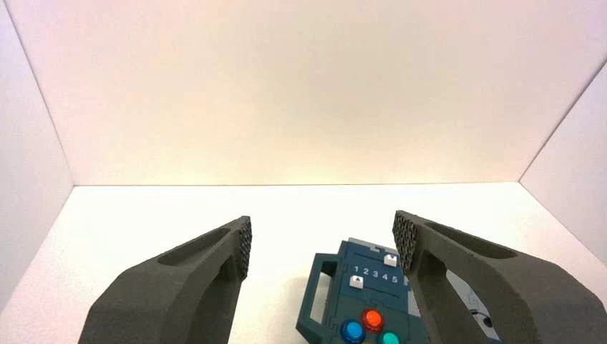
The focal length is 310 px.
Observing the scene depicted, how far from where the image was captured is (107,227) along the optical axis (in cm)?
56.9

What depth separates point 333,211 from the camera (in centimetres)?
68.4

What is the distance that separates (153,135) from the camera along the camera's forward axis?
0.594 meters

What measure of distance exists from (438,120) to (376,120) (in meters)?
0.147

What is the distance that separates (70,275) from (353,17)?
62.6 cm

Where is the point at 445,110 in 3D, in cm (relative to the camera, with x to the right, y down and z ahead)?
(31.2, -14.0, 67.5)

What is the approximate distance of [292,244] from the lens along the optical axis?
1.959 ft

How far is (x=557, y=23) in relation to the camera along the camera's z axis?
23.48 inches

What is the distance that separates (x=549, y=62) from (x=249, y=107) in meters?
0.633

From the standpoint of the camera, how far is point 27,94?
48.5 cm

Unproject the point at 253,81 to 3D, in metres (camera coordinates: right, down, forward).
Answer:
(-0.089, -0.169, 0.561)

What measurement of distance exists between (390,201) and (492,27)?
40.3 cm

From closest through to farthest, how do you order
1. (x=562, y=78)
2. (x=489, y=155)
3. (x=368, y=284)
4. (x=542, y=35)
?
1. (x=368, y=284)
2. (x=542, y=35)
3. (x=562, y=78)
4. (x=489, y=155)

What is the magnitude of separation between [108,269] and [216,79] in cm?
36.8

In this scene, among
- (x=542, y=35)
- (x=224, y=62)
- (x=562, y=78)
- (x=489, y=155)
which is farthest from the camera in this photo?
(x=489, y=155)

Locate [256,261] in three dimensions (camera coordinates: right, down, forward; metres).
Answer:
(-0.083, 0.156, 0.557)

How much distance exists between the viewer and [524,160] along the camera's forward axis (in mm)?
824

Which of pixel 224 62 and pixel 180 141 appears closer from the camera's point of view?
pixel 224 62

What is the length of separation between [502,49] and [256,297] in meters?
0.657

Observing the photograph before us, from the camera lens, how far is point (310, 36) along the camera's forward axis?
0.529 meters

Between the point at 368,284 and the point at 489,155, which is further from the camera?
the point at 489,155

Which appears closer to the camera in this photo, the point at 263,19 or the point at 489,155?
the point at 263,19

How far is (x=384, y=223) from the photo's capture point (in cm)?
67.5
